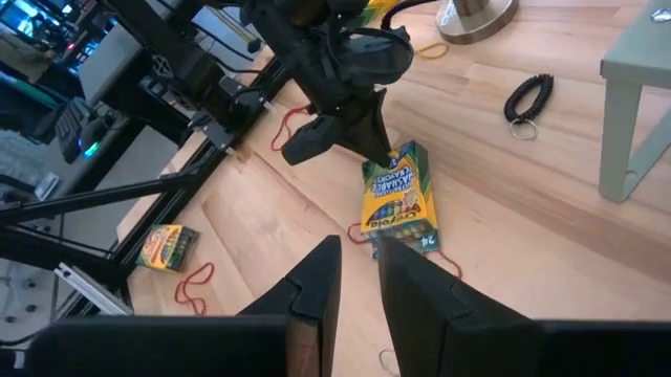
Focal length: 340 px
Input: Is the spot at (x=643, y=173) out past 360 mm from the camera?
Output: no
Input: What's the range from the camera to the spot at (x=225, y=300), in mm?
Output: 451 mm
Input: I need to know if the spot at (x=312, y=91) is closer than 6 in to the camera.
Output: no
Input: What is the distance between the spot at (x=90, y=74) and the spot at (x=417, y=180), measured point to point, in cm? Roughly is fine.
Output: 111 cm
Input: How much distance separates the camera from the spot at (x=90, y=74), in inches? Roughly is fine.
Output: 40 in
